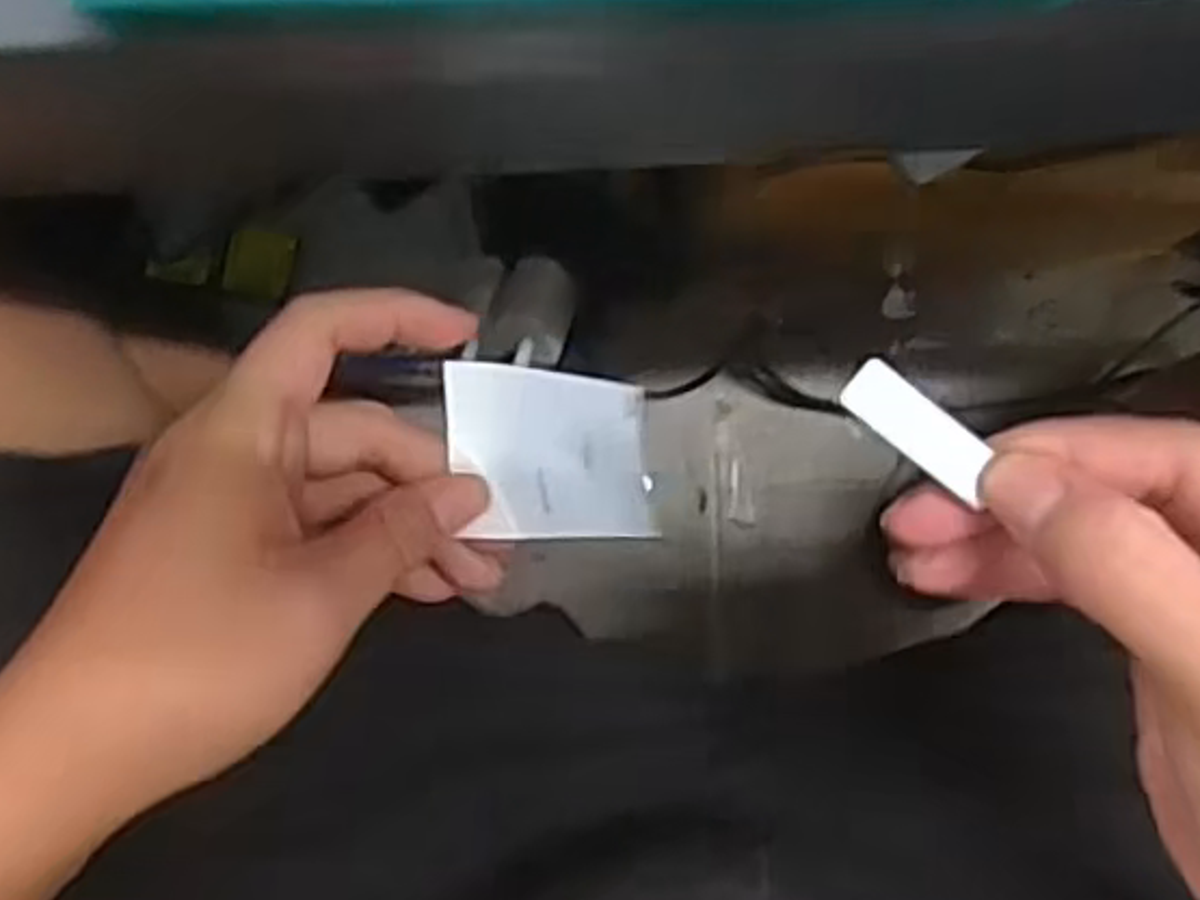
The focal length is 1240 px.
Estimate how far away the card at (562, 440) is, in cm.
41.1
